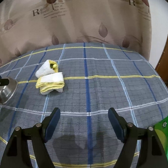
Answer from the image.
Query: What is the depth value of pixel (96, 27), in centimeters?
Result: 34.2 centimeters
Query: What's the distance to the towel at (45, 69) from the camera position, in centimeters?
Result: 20.7 centimeters
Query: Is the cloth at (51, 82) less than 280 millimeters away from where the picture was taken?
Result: yes
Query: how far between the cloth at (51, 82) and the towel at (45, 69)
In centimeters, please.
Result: 6.0 centimeters
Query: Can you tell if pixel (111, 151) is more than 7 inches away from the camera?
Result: no
